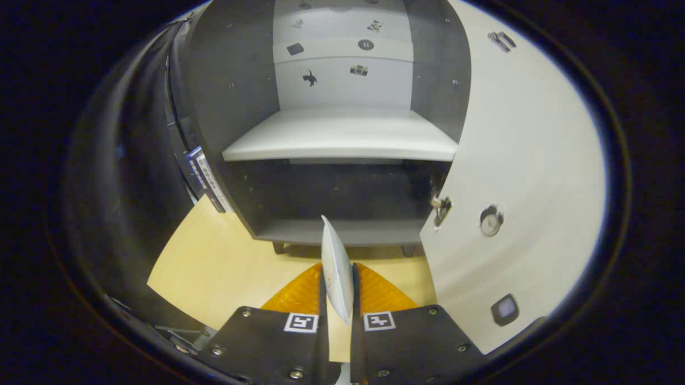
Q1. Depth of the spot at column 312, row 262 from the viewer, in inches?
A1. 16.1 in.

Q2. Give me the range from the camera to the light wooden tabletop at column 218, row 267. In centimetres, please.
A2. 37.7 cm.

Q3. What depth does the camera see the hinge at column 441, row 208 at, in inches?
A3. 9.4 in.

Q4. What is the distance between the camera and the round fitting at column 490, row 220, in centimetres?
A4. 13.5 cm.

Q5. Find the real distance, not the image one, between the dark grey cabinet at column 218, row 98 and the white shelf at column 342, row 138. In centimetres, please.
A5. 20.2 cm.

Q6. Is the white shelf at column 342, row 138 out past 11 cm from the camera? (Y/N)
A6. Y.

